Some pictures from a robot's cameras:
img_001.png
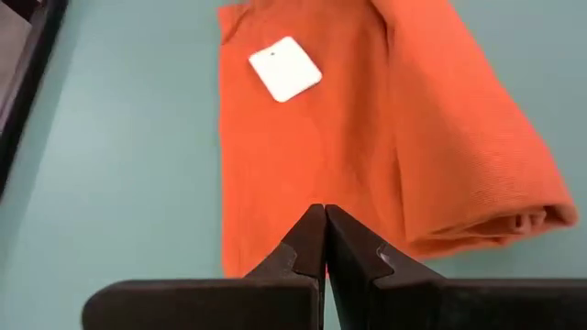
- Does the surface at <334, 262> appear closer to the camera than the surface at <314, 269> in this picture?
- No
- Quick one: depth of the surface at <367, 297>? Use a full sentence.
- Seen from the camera, the surface at <367, 297> lies at a depth of 60 mm.
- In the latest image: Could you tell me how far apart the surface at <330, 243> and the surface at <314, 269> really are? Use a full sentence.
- Between the surface at <330, 243> and the surface at <314, 269>, the distance is 28 mm.
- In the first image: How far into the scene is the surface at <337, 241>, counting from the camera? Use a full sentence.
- Looking through the camera, the surface at <337, 241> is about 81 mm away.
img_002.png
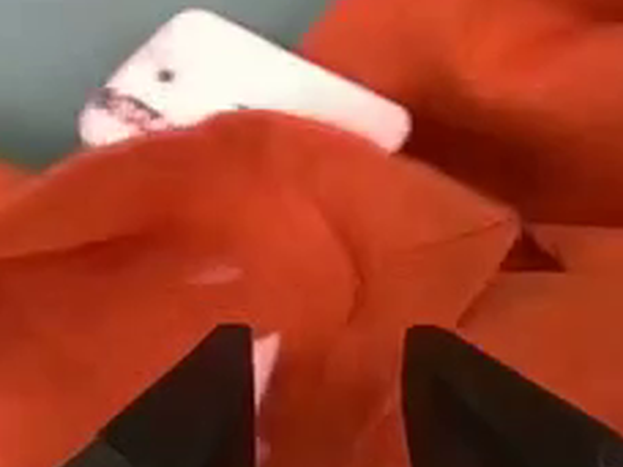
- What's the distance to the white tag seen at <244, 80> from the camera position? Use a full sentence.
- Measured from the camera, the white tag seen at <244, 80> is 158 mm away.
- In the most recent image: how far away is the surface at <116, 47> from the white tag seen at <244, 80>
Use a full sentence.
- A straight line from the white tag seen at <244, 80> to the surface at <116, 47> would be 33 mm long.
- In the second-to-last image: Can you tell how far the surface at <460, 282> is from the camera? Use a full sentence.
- The depth of the surface at <460, 282> is 36 mm.
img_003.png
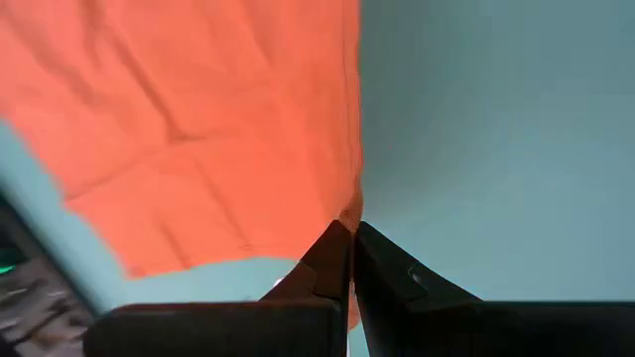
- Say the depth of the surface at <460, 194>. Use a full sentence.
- From the viewpoint of this photo, the surface at <460, 194> is 199 mm away.
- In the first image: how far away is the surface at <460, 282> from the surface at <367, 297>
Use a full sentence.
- The surface at <367, 297> and the surface at <460, 282> sit about 28 mm from each other.
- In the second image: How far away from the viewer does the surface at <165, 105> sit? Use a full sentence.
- The surface at <165, 105> has a depth from the camera of 160 mm.
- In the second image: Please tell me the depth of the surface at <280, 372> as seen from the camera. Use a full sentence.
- In camera coordinates, the surface at <280, 372> has a depth of 150 mm.
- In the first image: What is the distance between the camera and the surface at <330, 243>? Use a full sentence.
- The range from the camera to the surface at <330, 243> is 89 mm.
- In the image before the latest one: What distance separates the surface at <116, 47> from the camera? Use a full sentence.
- The camera's distance to the surface at <116, 47> comes out to 174 mm.
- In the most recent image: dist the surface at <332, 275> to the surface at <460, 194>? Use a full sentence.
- From the surface at <332, 275> to the surface at <460, 194> it is 156 mm.
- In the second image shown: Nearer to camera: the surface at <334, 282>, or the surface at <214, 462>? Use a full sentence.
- Looking at the surface at <334, 282> and the surface at <214, 462>, what sits nearer the lens is the surface at <214, 462>.
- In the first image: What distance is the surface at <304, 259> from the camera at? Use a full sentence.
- In camera coordinates, the surface at <304, 259> has a depth of 65 mm.
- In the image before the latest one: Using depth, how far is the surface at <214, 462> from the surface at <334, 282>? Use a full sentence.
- Taking depth into account, the surface at <214, 462> and the surface at <334, 282> are 80 mm apart.
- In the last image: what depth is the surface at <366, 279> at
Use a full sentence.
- The camera's distance to the surface at <366, 279> comes out to 81 mm.
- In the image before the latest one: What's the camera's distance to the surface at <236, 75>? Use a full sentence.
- Judging by eye, the surface at <236, 75> is 159 mm from the camera.
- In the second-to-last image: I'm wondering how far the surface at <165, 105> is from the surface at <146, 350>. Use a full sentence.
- The surface at <146, 350> and the surface at <165, 105> are 45 mm apart.
